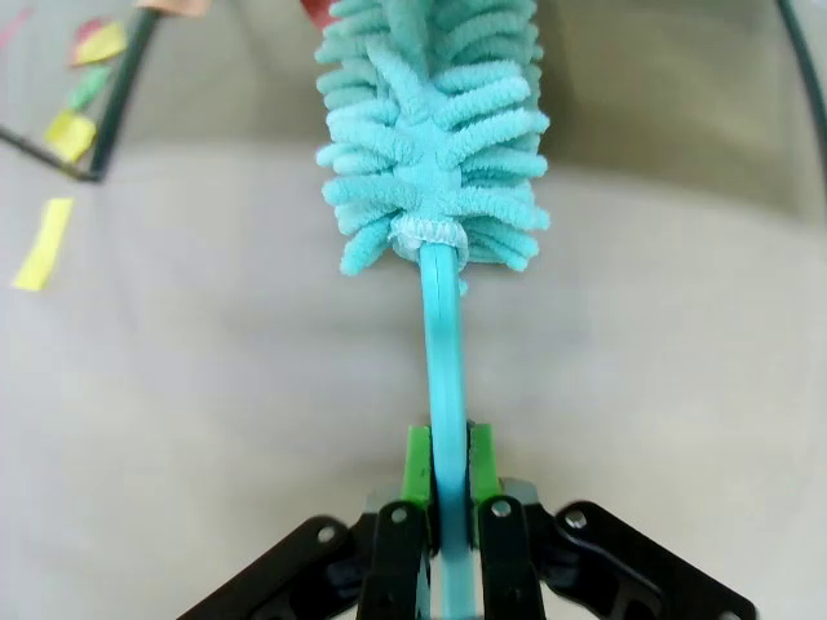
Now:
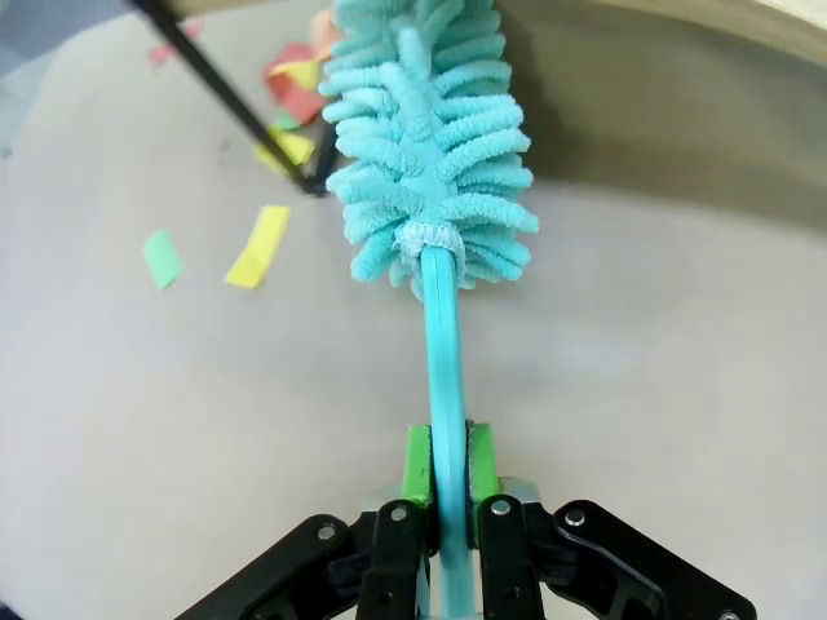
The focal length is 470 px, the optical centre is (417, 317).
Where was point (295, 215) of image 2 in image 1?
[72, 207]
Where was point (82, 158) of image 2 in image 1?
out of view
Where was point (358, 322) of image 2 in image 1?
[122, 326]
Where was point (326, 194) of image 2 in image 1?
[105, 181]
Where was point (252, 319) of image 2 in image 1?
[37, 325]
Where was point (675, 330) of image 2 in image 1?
[497, 328]
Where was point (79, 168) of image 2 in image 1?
out of view
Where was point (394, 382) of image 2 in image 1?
[157, 396]
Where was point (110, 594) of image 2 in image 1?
out of view
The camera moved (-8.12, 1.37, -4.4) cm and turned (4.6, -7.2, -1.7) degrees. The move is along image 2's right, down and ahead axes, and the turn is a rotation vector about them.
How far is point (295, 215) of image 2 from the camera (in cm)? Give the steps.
Same point in image 1: (72, 207)
Lens distortion: too large to triangulate
Estimated depth ≈ 26.1 cm
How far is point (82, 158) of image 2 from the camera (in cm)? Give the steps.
Same point in image 1: out of view, so can't triangulate
Estimated depth ≈ 30.3 cm
